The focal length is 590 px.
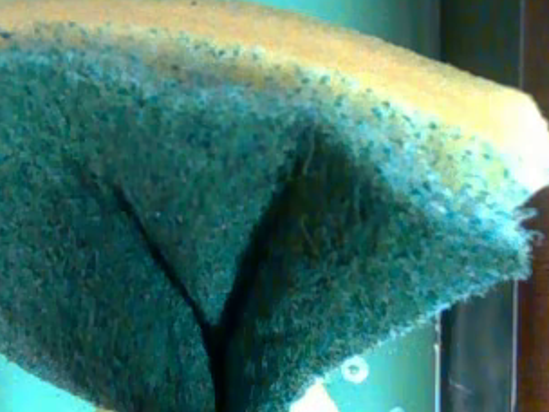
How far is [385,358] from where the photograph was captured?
0.685 ft

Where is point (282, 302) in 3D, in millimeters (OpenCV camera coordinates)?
(1, 11, 67)

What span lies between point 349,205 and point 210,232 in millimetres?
16

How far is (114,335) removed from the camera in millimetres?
68

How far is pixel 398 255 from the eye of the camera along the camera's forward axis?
0.063 m

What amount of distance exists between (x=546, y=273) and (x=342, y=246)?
0.180m

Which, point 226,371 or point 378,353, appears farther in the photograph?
point 378,353

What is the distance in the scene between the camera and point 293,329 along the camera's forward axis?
6.7 cm

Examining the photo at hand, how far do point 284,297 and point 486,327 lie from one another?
5.45 inches

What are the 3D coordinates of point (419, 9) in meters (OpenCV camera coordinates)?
(0.047, -0.064, 0.198)

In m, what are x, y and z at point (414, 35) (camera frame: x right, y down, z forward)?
(0.045, -0.056, 0.199)

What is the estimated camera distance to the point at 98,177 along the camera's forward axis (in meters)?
0.062

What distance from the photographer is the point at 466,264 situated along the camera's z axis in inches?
2.51

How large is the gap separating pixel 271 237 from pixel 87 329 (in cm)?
2.5

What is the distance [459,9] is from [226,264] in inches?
6.01

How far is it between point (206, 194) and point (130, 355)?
2.2 centimetres

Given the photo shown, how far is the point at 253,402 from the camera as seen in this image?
0.070 metres

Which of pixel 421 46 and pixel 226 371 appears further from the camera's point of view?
pixel 421 46

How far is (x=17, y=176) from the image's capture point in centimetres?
6.1

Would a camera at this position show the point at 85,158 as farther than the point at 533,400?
No

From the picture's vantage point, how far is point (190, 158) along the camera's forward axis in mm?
61
